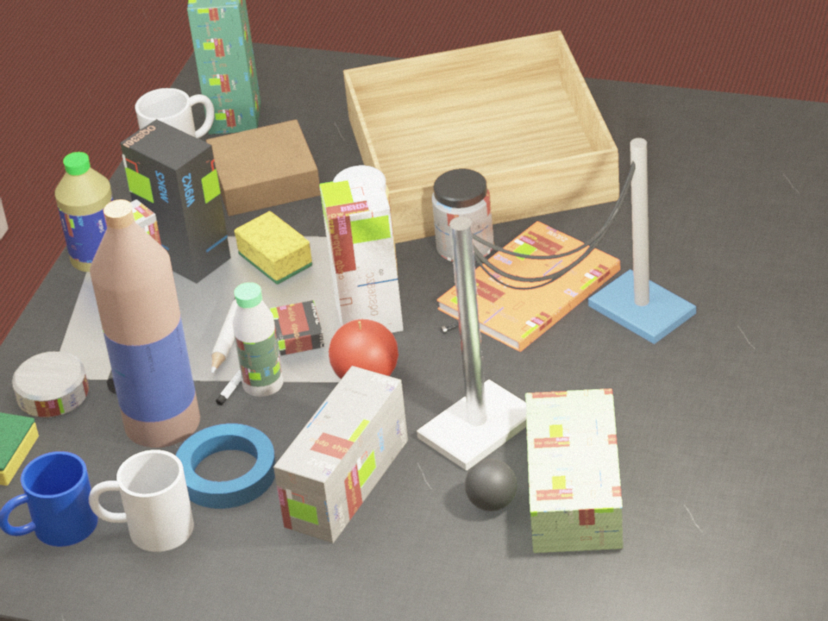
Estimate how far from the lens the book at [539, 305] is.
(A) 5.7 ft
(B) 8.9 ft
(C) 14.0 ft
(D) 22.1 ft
B
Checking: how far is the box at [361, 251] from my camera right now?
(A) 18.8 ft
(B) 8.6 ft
B
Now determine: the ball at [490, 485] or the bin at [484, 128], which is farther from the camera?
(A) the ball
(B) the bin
B
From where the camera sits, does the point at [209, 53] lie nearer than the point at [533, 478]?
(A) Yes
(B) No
B
